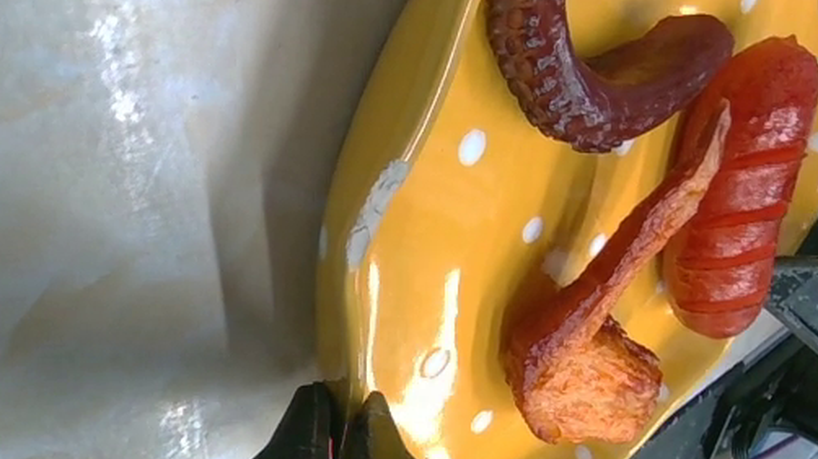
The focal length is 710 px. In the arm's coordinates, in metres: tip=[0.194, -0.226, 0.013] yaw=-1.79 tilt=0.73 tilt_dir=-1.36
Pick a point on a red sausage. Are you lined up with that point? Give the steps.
Red sausage: pixel (745, 186)
Going straight down, the gripper lands at: (311, 385)
Offset right in the image ≈ 0.107 m
Offset up in the image ≈ 0.031 m
Image right, in the arm's axes = (cos(yaw), sin(yaw)) = (cos(-1.79), sin(-1.79)) = (-0.217, -0.976)
Image up, in the arm's axes = (-sin(yaw), cos(yaw)) = (0.976, -0.217)
Move = offset right · image right + offset up · image up = 0.107 · (-0.217, -0.976) + 0.031 · (0.976, -0.217) = (0.007, -0.111) m
Target = tip + move = (0.194, -0.226) + (0.007, -0.111) = (0.201, -0.337) m
Length of the move = √(0.007² + (-0.111)²) = 0.111 m
Lined up (within 0.02 m)? 0.111 ≥ 0.02, so no
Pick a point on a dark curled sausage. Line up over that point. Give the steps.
Dark curled sausage: pixel (566, 39)
Going straight down, the gripper lands at: (311, 385)
Offset right in the image ≈ 0.037 m
Offset up in the image ≈ 0.072 m
Image right, in the arm's axes = (cos(yaw), sin(yaw)) = (cos(-1.79), sin(-1.79)) = (-0.217, -0.976)
Image up, in the arm's axes = (-sin(yaw), cos(yaw)) = (0.976, -0.217)
Move = offset right · image right + offset up · image up = 0.037 · (-0.217, -0.976) + 0.072 · (0.976, -0.217) = (0.062, -0.052) m
Target = tip + move = (0.194, -0.226) + (0.062, -0.052) = (0.256, -0.278) m
Length of the move = √(0.062² + (-0.052)²) = 0.081 m
Lined up before the move (within 0.02 m)? 0.081 ≥ 0.02, so no
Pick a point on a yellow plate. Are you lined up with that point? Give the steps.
Yellow plate: pixel (434, 235)
Going straight down, the gripper lands at: (311, 385)
Offset right in the image ≈ 0.023 m
Offset up in the image ≈ 0.034 m
Image right, in the arm's axes = (cos(yaw), sin(yaw)) = (cos(-1.79), sin(-1.79)) = (-0.217, -0.976)
Image up, in the arm's axes = (-sin(yaw), cos(yaw)) = (0.976, -0.217)
Move = offset right · image right + offset up · image up = 0.023 · (-0.217, -0.976) + 0.034 · (0.976, -0.217) = (0.028, -0.030) m
Target = tip + move = (0.194, -0.226) + (0.028, -0.030) = (0.222, -0.256) m
Length of the move = √(0.028² + (-0.030)²) = 0.041 m
Lined up (within 0.02 m)? 0.041 ≥ 0.02, so no
